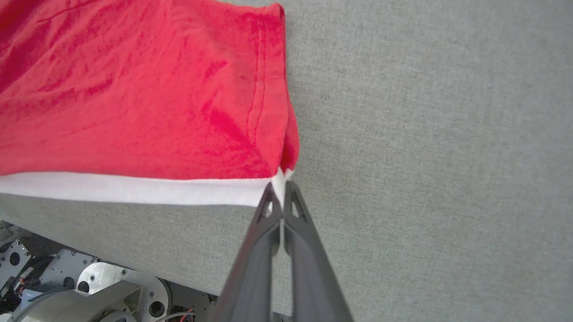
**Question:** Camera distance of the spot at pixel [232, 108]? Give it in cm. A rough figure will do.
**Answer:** 14 cm

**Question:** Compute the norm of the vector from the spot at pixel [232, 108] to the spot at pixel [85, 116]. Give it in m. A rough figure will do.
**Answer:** 0.11 m

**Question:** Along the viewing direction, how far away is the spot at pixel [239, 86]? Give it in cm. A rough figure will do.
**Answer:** 15 cm

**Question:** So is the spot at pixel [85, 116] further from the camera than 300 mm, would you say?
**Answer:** no

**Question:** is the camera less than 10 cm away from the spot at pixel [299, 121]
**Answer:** no

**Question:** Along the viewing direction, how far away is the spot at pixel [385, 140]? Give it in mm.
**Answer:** 162 mm

